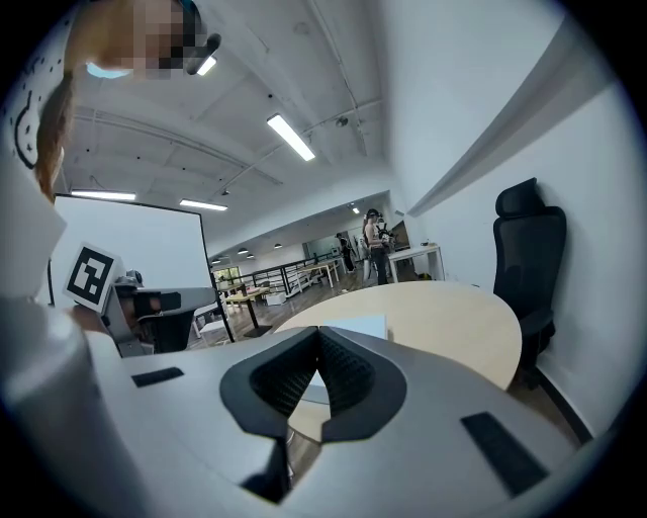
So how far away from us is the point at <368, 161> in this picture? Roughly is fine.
11 feet
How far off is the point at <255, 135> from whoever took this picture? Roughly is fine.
7 feet
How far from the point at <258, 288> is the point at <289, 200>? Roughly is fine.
9 feet
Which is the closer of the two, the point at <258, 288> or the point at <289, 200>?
the point at <258, 288>
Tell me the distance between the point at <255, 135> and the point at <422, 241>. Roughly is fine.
13 feet
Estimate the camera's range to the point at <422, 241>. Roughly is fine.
9 feet
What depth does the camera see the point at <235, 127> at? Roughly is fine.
6 feet
